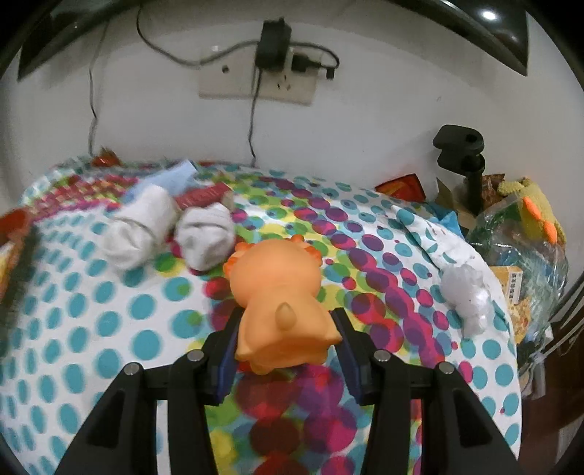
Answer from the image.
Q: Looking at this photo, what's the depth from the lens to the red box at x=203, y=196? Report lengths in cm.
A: That's 21.4 cm.
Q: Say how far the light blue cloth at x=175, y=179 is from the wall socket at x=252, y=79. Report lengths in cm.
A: Straight line: 17.9 cm.
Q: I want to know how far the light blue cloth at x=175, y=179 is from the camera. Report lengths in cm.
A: That's 21.1 cm.
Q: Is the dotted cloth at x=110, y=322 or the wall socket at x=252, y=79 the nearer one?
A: The dotted cloth is nearer the lens.
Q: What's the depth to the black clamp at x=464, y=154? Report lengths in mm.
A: The black clamp at x=464, y=154 sits about 215 mm away.
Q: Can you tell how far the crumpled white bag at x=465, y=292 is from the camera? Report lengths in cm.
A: I'd say 16.2 cm.
